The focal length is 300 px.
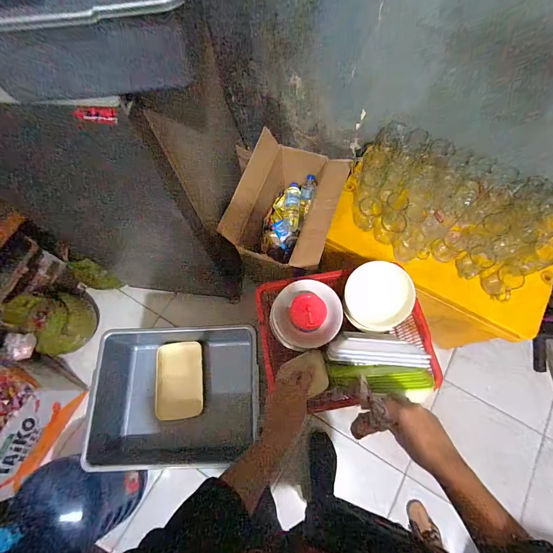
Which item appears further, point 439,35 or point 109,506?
point 109,506

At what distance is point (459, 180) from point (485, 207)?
0.114 m

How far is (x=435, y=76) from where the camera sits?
929mm

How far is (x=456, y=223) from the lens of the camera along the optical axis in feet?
3.002

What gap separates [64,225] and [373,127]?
1.233 meters

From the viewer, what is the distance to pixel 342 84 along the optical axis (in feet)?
3.464

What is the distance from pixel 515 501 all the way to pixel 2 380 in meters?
2.024

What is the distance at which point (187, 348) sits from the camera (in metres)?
0.810

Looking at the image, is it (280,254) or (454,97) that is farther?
(280,254)

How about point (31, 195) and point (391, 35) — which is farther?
point (31, 195)

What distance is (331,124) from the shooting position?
1.167 meters

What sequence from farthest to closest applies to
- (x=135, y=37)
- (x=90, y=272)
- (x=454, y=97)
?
(x=90, y=272), (x=454, y=97), (x=135, y=37)

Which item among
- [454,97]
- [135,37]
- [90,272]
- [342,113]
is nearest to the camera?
[135,37]

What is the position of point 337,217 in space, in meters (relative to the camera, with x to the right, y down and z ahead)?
(0.198, -0.193, 0.993)

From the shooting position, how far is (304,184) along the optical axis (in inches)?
49.32

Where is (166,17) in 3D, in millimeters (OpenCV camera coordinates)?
(-307, -721, 845)

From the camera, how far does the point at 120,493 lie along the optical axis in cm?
100.8

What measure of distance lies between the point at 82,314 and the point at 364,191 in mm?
1297

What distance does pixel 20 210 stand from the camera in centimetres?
116.0

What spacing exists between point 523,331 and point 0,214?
1810 mm

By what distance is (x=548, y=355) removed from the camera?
121.2 cm

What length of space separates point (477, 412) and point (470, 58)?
125.5 cm

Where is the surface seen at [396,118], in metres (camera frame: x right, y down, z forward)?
(0.407, -0.537, 1.032)
